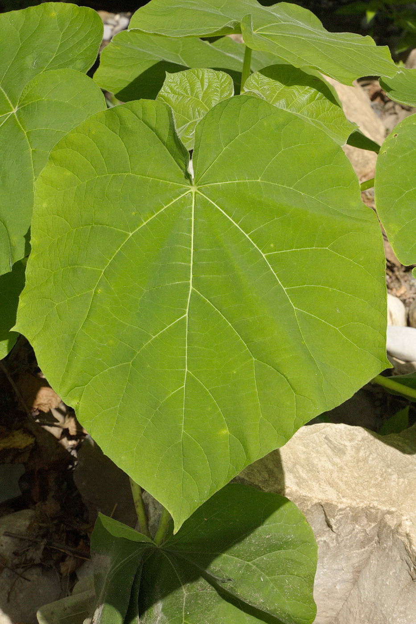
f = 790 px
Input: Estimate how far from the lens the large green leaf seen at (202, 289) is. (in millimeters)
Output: 577
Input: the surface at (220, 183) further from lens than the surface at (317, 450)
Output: No.
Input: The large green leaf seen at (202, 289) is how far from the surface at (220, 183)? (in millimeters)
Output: 81
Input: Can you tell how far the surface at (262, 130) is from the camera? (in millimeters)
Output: 588
